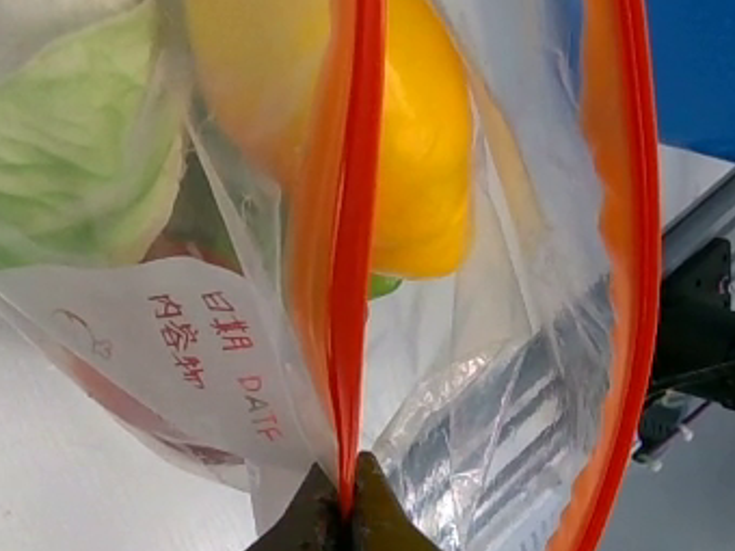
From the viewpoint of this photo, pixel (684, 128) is 42 cm away.
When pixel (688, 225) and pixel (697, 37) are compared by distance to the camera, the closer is pixel (697, 37).
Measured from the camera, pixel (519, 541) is 53 cm away.
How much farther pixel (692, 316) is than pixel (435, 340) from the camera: 10 cm.
